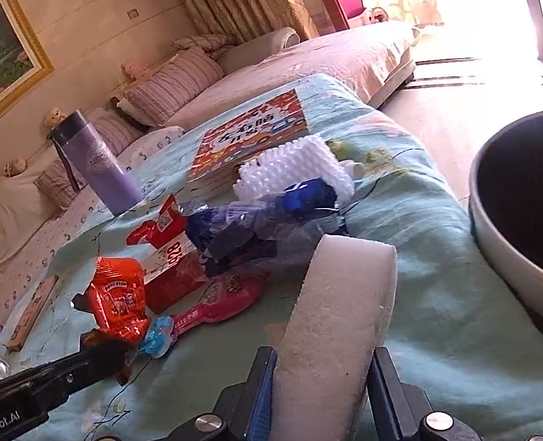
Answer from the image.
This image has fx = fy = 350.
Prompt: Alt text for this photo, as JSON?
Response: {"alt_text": "A black gripper around a white block over a teal cloth strewn with colorful items, with cushions behind"}

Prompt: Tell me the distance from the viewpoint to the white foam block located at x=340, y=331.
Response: 10.0 centimeters.

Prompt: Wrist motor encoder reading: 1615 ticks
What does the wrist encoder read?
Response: The wrist encoder reads 1615 ticks.

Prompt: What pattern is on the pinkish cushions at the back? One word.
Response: Striped

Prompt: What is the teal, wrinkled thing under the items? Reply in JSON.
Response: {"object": "cloth"}

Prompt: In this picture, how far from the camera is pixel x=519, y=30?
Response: 190.6 centimeters.

